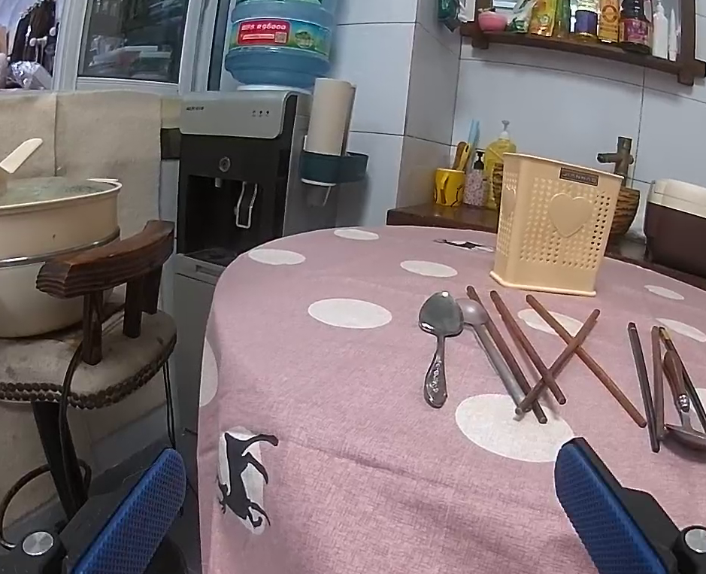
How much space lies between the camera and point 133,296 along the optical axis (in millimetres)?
526

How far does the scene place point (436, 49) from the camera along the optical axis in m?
1.146

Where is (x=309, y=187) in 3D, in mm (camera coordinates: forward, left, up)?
(1001, 97, 219)

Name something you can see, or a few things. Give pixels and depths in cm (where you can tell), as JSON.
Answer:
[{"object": "pink dotted cloth", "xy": [368, 486], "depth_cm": 19.7}, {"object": "wooden-handled spoon among dark chopsticks", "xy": [680, 392], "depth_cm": 26.8}, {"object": "cream perforated utensil holder", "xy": [554, 230], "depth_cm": 48.9}, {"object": "wooden chair", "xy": [92, 323], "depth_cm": 45.6}, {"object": "water dispenser", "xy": [249, 163]}, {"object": "cream pot", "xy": [27, 237], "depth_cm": 42.4}]

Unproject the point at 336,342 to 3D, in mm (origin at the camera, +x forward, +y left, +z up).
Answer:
(329, 12, -40)

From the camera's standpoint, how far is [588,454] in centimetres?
9.5

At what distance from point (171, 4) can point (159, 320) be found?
3.006 feet

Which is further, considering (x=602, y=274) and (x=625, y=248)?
(x=625, y=248)

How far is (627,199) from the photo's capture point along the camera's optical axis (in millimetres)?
901

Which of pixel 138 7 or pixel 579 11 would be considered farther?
pixel 579 11

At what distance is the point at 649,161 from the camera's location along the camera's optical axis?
113.7 centimetres

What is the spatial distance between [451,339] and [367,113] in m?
0.899

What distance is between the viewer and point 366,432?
224 mm

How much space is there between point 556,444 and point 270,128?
2.797 ft

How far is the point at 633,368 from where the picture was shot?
1.050ft

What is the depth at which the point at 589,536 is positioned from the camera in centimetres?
8.4

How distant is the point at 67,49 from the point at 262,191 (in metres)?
0.554

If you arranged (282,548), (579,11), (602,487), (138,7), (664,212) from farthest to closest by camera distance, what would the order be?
(579,11) > (138,7) > (664,212) > (282,548) > (602,487)
